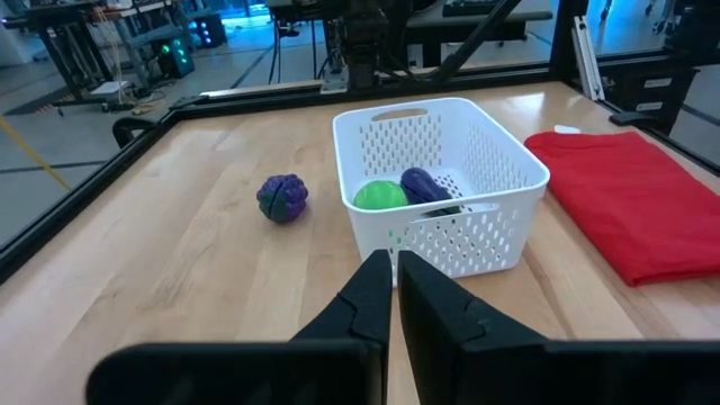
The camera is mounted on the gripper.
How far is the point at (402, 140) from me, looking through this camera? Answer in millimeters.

Maybe 389 mm.

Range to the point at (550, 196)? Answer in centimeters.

I'd estimate 36.7 cm.

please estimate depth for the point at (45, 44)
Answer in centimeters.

I'd estimate 316.6 cm.

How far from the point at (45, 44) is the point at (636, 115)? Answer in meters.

Roughly 4.335 m in a straight line.

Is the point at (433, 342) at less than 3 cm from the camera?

no

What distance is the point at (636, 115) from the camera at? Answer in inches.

That's 18.9 in.

